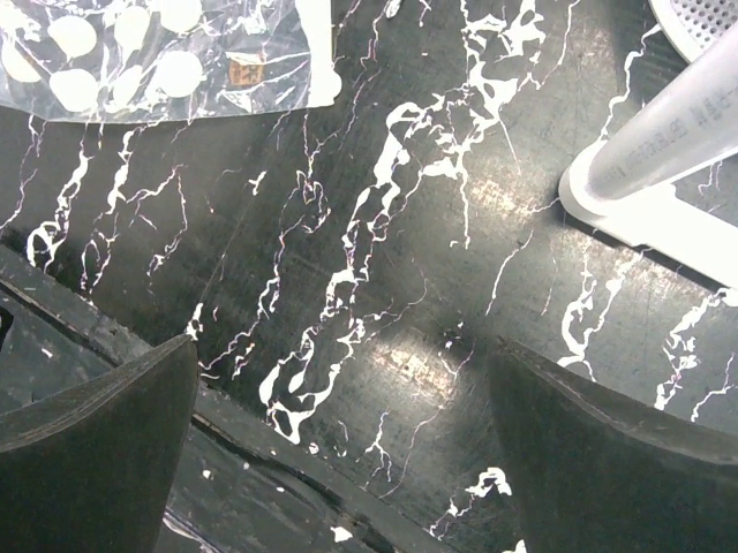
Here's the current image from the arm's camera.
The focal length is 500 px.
Need depth of the spot at (265, 347) from the camera. Report lengths in inches. No need to be exact. Number only.
Answer: 12
Looking at this photo, would you say the spot at (89, 366) is nearer to the camera than the spot at (430, 336)? Return a boolean.
Answer: false
Depth reading at the spot at (604, 304) (inches)? No need to be exact. Number only.
Answer: 11
Roughly how far is the spot at (28, 52) from the spot at (604, 304) in the actual scene (inches)? No need to be exact. Number only.
Answer: 16
